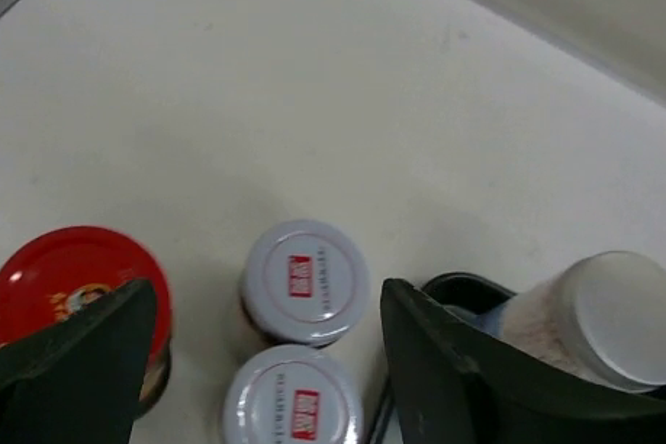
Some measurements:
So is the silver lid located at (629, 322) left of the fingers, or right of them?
Right, I think.
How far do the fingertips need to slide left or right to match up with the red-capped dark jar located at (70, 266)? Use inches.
Looks like 2.9 in left.
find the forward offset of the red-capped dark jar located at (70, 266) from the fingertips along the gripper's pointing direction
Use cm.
3.9 cm or so.
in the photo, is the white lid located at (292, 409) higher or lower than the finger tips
The white lid located at (292, 409) is lower in the photo.
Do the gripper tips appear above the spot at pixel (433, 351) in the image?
Yes.
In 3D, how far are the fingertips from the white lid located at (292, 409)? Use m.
The gap is 0.112 m.
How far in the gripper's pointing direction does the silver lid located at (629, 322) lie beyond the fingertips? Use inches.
Still 1.4 in.
